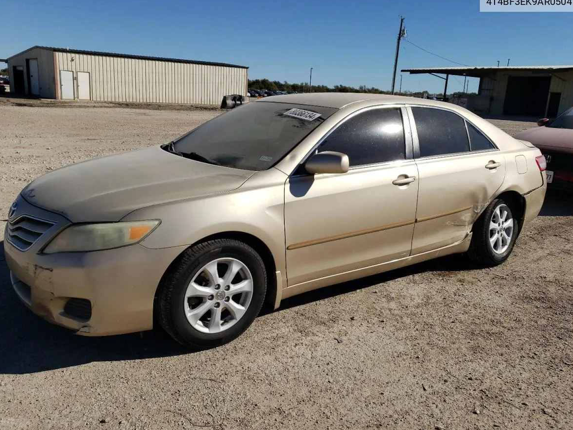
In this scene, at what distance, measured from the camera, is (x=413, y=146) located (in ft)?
14.2

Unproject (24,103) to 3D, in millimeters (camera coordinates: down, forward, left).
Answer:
(-7071, 33359, 16640)

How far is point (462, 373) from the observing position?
10.6 ft

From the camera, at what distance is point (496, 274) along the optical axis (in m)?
4.98

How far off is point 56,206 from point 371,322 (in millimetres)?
2293

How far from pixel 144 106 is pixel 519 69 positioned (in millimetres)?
28693

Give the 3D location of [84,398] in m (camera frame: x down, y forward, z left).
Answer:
(0.99, 2.81, 1.09)

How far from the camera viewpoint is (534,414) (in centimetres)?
285

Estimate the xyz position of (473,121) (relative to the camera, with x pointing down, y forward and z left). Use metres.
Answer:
(-0.87, 4.96, -1.75)

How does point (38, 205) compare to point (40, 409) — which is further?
point (38, 205)

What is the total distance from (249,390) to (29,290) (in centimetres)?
146

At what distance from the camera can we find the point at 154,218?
3025mm

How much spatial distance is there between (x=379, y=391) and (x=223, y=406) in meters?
0.89

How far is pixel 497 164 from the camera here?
192 inches

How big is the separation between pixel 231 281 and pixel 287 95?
88.4 inches

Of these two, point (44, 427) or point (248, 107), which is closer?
point (44, 427)

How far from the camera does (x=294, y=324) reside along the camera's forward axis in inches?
149

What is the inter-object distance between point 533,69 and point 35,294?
141ft

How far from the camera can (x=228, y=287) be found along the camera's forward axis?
3.31 metres

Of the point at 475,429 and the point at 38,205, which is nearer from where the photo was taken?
the point at 475,429

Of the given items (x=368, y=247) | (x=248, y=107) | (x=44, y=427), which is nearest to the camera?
(x=44, y=427)

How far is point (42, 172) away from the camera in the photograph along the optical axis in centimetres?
836

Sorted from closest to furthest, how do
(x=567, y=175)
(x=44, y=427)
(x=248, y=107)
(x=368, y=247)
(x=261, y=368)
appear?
1. (x=44, y=427)
2. (x=261, y=368)
3. (x=368, y=247)
4. (x=248, y=107)
5. (x=567, y=175)
